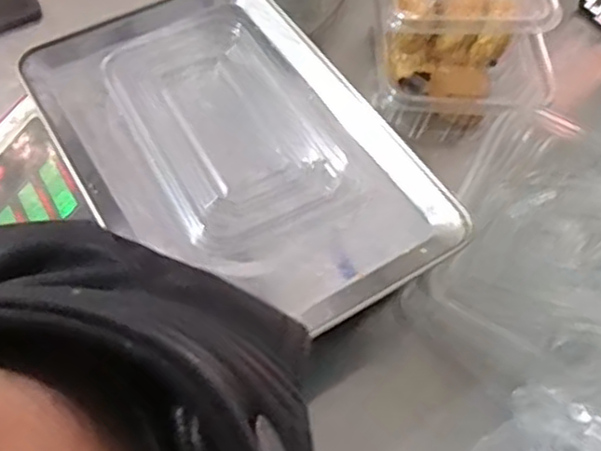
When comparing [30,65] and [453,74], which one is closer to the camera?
[30,65]

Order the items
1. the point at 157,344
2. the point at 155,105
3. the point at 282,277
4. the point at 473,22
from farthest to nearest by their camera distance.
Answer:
1. the point at 473,22
2. the point at 155,105
3. the point at 282,277
4. the point at 157,344

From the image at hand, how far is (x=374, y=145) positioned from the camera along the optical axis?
0.54 m

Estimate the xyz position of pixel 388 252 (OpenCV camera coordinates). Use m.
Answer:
(0.060, 0.018, 0.493)

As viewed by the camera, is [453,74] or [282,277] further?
[453,74]

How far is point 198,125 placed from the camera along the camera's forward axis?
0.53 m

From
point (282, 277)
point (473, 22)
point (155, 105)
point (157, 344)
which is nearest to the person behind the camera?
point (157, 344)

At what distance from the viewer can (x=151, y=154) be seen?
1.673 ft

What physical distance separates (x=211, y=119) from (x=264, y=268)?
0.14 metres

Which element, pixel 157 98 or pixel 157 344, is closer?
pixel 157 344

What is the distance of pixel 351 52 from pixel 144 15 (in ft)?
1.06

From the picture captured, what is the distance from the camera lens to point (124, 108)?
1.704 ft

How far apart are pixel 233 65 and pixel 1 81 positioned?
28.2 cm

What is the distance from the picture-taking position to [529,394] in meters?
0.52

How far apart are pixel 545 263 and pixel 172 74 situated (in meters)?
0.34

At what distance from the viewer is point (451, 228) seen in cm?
50.4

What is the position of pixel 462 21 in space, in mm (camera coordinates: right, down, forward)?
(138, -178, 584)

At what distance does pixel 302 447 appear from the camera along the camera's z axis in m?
0.12

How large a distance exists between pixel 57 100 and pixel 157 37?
0.365 feet

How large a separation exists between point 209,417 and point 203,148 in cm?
44.7

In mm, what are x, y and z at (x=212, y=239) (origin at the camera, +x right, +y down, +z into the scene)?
(-66, 9, 485)

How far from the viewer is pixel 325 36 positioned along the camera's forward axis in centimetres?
78.4

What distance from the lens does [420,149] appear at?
696 mm
